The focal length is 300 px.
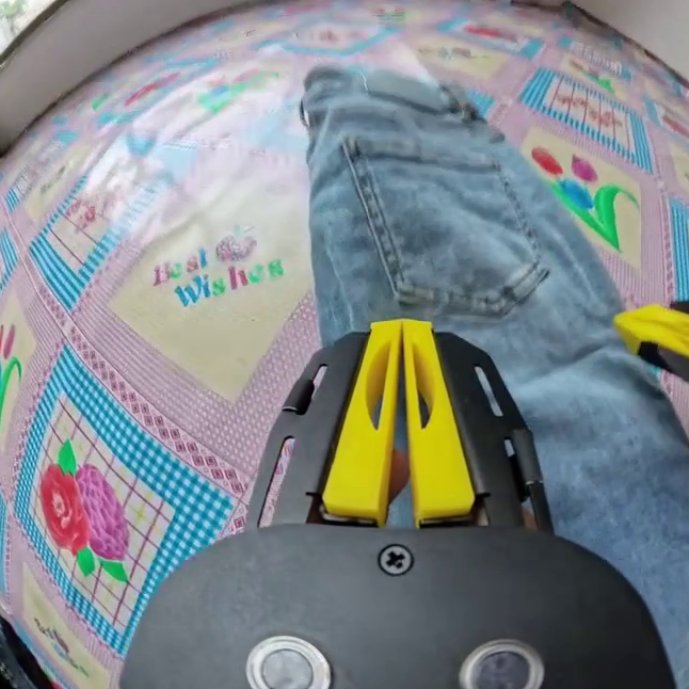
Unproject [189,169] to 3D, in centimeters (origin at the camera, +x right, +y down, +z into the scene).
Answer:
(-18.7, -19.3, 29.2)

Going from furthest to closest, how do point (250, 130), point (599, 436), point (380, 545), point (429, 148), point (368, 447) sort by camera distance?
point (250, 130), point (429, 148), point (599, 436), point (368, 447), point (380, 545)

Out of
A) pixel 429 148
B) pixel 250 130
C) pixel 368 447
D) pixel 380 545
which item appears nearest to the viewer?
pixel 380 545

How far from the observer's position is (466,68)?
32.6 cm

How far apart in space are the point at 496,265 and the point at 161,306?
0.27 meters

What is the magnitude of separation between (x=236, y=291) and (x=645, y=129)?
716mm

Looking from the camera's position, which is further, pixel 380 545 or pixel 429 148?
pixel 429 148

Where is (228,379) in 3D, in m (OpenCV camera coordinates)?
(-0.084, 0.025, 0.212)

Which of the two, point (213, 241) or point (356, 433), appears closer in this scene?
point (356, 433)

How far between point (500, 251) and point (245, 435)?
22.2 centimetres

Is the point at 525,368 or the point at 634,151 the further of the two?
the point at 634,151

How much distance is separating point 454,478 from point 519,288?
0.555 ft

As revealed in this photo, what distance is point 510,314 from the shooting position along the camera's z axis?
0.18m

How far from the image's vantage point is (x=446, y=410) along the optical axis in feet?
0.27

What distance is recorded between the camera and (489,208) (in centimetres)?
20.2

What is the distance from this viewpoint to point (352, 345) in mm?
111

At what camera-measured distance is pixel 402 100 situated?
0.21 meters

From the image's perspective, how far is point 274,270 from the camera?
0.23 metres

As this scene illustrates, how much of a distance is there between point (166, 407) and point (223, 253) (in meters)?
0.13

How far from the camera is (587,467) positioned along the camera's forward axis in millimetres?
142

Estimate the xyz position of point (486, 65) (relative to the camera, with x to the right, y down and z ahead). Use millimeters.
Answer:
(212, -474, 331)

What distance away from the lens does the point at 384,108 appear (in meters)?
0.21

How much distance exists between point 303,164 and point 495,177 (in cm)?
18.3
